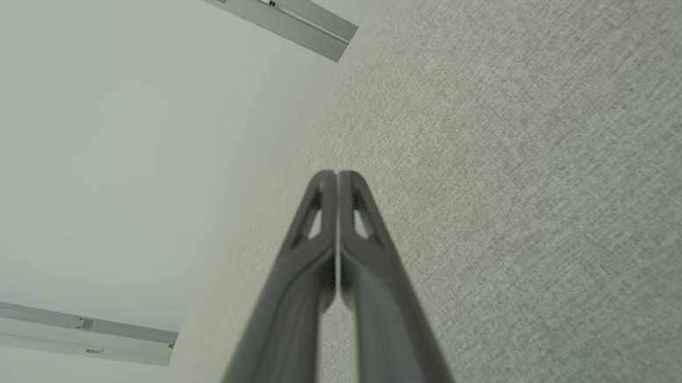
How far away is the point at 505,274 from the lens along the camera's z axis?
184mm

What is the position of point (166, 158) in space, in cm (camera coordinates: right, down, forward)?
(-35.0, -6.7, 84.7)

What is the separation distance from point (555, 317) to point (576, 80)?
0.094 m

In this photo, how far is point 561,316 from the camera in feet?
0.533

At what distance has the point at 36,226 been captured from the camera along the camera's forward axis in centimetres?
93.2

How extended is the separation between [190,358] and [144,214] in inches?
19.34

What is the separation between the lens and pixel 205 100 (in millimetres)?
769

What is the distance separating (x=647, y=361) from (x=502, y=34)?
0.155 m

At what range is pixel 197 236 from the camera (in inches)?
39.98

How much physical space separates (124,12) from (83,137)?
0.275 m

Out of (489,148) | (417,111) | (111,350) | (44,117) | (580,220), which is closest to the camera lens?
(580,220)

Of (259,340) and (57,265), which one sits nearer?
(259,340)

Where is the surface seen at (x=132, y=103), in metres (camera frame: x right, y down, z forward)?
(-0.380, -0.159, 0.755)

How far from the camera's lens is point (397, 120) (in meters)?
0.280

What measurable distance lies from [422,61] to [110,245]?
96.1cm

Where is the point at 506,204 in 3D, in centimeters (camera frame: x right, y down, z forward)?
(7.0, 0.5, 19.1)

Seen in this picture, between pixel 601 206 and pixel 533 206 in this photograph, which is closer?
pixel 601 206

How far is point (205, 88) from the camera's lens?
0.754 m

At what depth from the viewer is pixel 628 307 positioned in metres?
0.145

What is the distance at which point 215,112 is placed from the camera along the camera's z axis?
2.594 feet

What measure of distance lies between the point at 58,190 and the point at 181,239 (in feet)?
0.921

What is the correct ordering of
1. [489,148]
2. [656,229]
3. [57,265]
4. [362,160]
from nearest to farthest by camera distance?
[656,229]
[489,148]
[362,160]
[57,265]

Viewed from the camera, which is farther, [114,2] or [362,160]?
[114,2]
